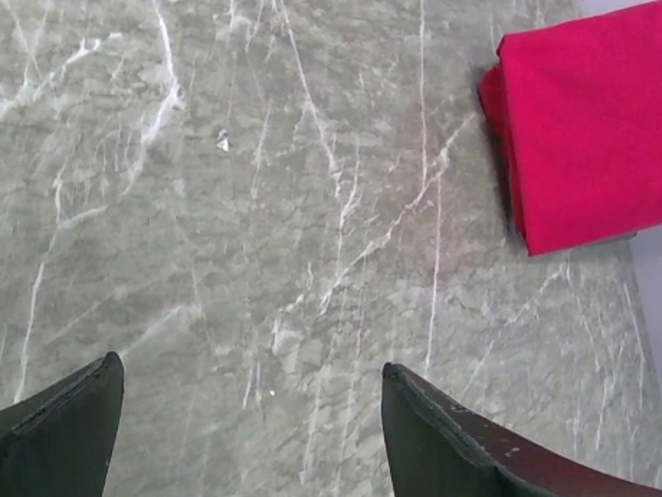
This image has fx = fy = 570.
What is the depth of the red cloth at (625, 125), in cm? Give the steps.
True size ≈ 17.9 cm
Opposite edges: (602, 17), (648, 226)
Apparent size = √((648 - 602)² + (226 - 17)²) = 214 px
Depth = focal length · true size / apparent size = 570 · 17.9 / 214 = 47.7 cm
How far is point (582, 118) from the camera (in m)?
0.48
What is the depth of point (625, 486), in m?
0.07
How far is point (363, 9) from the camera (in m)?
0.47
